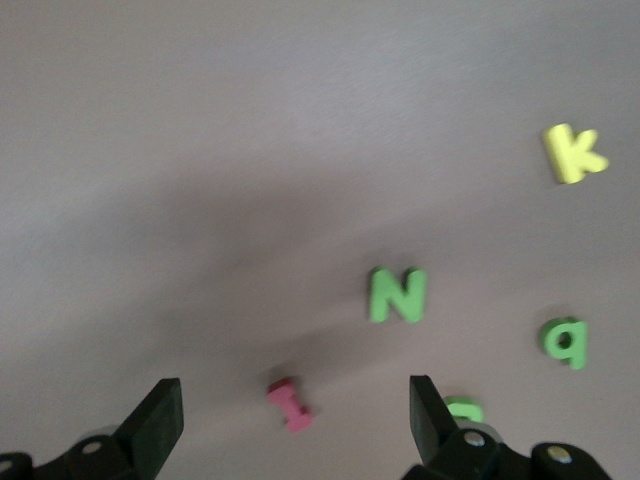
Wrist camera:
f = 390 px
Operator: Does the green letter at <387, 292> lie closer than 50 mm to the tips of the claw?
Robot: no
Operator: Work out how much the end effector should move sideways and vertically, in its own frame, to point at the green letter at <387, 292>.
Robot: 49 mm to the right, then 24 mm up
